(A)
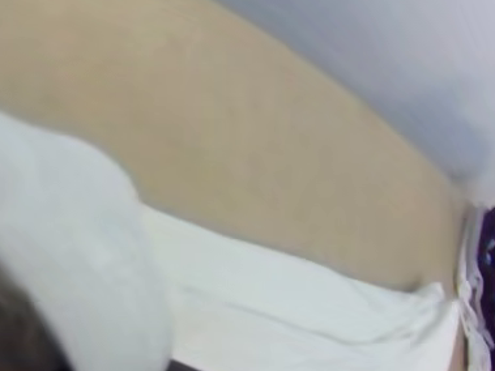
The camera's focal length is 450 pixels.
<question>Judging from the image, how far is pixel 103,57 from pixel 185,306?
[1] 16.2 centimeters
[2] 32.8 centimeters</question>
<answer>1</answer>
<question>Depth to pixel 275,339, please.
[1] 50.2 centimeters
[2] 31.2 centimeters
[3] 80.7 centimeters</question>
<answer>2</answer>
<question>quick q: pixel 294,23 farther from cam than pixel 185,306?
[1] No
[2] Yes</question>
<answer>2</answer>
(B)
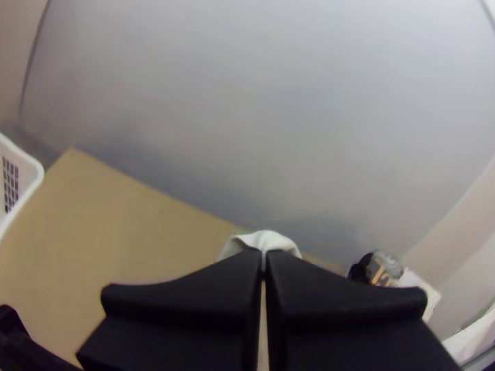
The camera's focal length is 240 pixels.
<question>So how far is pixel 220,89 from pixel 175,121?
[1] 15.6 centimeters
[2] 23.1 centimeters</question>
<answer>1</answer>
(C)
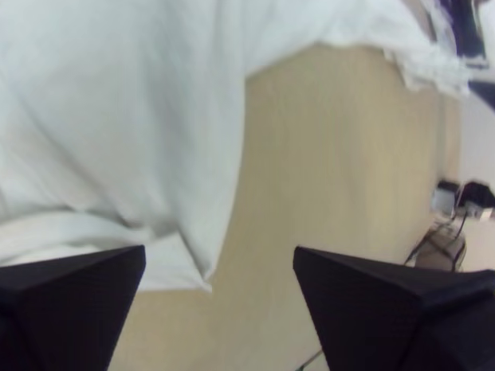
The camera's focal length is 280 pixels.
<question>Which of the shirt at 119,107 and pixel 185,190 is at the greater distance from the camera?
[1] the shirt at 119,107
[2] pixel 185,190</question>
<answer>2</answer>
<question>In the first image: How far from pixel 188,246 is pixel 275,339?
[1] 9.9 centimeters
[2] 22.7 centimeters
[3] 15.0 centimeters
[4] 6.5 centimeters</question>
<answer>1</answer>
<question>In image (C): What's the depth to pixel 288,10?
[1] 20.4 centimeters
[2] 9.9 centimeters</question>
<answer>1</answer>
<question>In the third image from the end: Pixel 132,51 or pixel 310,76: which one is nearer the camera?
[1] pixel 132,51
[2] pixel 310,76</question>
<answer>1</answer>
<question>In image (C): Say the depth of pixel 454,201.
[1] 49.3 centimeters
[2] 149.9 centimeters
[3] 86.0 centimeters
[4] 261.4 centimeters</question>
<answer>1</answer>
